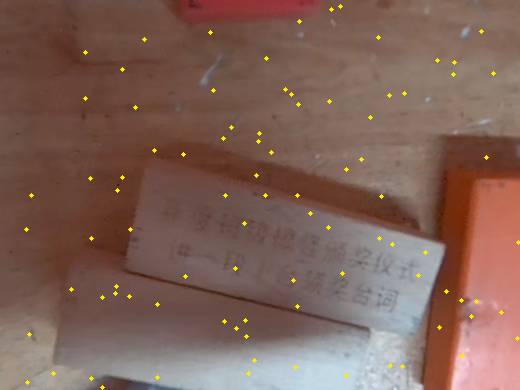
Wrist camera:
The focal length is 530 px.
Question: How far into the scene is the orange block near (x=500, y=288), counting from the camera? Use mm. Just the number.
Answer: 135

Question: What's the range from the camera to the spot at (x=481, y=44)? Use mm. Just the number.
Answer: 141

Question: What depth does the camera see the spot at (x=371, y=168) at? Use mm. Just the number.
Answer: 141

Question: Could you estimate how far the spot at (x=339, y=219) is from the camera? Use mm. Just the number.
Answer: 128

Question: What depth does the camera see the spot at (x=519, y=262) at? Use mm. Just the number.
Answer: 135

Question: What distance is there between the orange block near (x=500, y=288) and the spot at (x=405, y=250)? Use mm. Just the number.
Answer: 28

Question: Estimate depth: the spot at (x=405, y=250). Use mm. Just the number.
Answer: 131

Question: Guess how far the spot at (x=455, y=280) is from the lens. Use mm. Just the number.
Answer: 136

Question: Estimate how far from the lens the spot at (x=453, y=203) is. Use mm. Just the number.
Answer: 139

